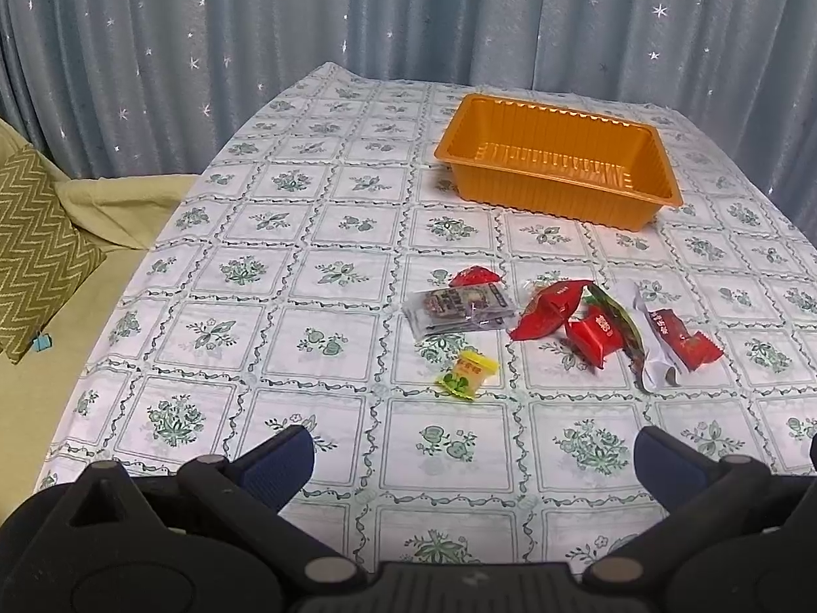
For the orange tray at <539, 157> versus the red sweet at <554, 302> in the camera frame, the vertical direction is up.
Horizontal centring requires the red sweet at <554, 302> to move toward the left.
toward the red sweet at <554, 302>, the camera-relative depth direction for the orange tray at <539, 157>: closer
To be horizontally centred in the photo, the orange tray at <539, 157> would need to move left.
